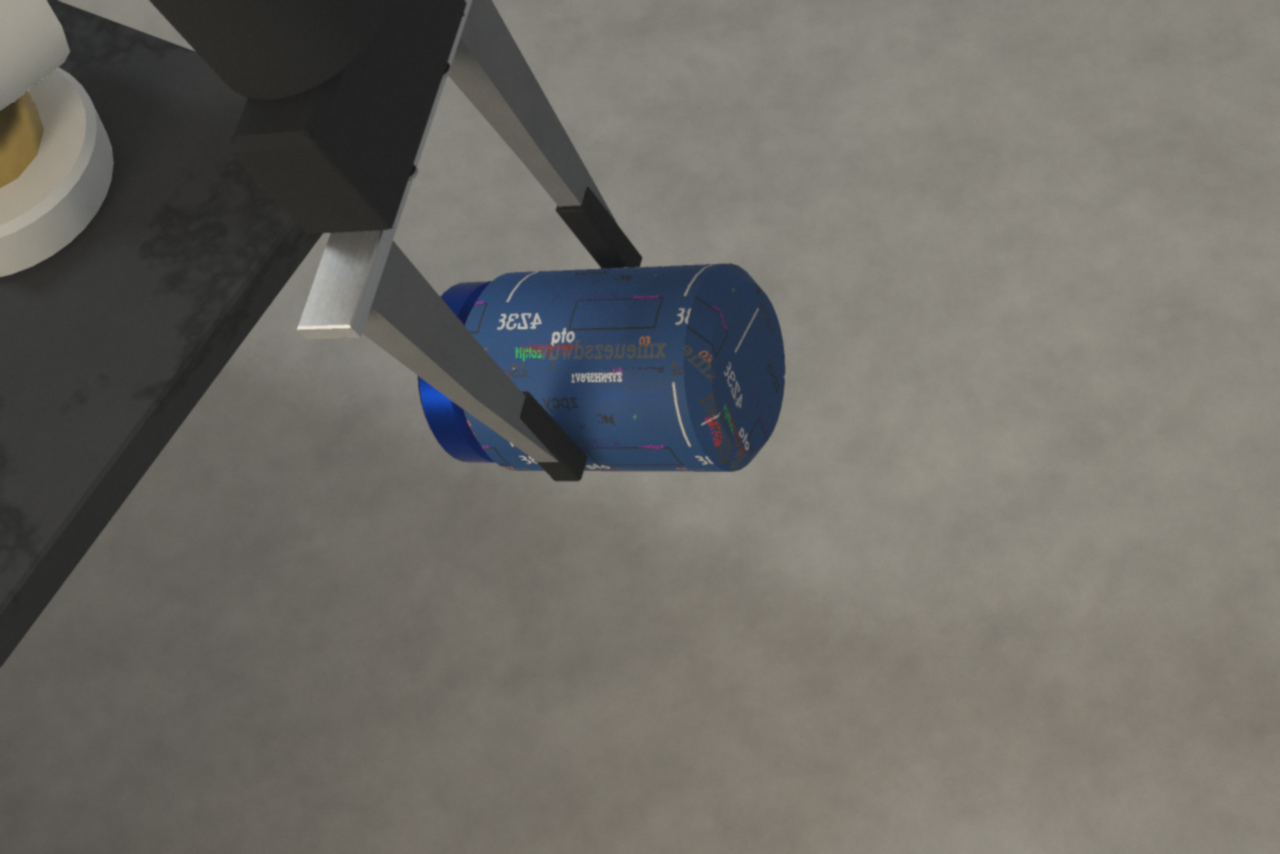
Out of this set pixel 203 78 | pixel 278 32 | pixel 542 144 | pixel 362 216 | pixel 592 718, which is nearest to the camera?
pixel 278 32

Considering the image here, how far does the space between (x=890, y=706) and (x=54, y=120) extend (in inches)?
32.53

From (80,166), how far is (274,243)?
101 millimetres

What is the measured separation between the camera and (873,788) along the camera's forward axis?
1707 millimetres

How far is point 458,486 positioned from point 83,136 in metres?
0.768

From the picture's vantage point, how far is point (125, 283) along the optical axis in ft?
3.770

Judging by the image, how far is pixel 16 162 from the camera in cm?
114.2

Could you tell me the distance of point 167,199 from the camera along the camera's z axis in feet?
3.855

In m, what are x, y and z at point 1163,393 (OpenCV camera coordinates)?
(0.412, -0.026, 1.859)

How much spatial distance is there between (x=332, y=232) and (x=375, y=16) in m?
0.064

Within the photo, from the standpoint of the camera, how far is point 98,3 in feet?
7.329

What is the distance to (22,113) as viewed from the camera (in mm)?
1136

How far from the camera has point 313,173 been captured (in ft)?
1.981

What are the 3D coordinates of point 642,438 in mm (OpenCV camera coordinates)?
(1, 3, 714)

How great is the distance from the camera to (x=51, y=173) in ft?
3.762

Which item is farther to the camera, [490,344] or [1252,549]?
[1252,549]

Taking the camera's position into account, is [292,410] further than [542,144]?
Yes

